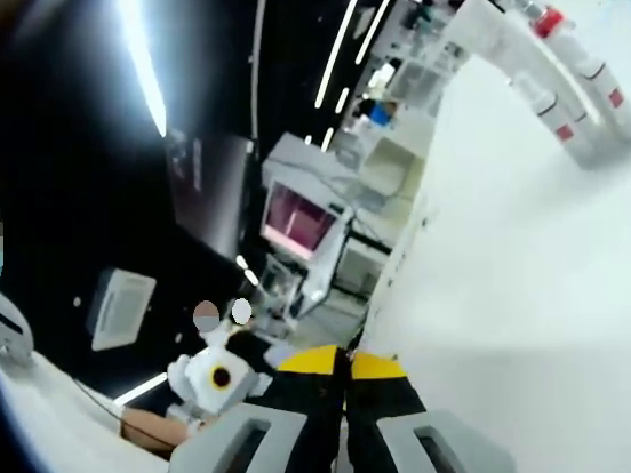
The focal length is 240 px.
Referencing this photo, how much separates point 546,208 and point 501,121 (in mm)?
241

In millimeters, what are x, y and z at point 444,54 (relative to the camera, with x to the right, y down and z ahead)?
(1020, -1551, 1387)

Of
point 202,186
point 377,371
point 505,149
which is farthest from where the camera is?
point 202,186

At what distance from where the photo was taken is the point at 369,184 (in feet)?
11.70

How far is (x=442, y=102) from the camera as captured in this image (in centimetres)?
73.1

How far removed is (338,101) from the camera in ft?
14.45

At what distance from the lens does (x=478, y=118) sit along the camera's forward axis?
397 mm

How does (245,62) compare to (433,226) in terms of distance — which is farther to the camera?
(245,62)

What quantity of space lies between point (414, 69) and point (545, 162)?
1663 mm

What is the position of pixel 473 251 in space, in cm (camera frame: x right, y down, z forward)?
(20.9, 2.1, 27.3)

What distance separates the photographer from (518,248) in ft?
0.63

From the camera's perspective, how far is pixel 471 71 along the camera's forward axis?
530 mm

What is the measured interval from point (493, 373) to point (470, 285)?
12.4 cm

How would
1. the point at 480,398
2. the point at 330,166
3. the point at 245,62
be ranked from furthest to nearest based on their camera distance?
1. the point at 330,166
2. the point at 245,62
3. the point at 480,398

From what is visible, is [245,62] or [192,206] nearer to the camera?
[192,206]

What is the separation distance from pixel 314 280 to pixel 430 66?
165.1 cm

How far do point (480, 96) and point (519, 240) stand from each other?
45.2 cm

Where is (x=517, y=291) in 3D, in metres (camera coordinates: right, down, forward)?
(0.193, 0.055, 0.170)

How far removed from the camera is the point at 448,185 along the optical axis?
0.43 metres

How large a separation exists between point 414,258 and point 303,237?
44.4 centimetres

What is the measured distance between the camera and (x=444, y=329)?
0.26 metres

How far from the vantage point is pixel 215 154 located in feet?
1.96

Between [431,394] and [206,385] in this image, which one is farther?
[431,394]
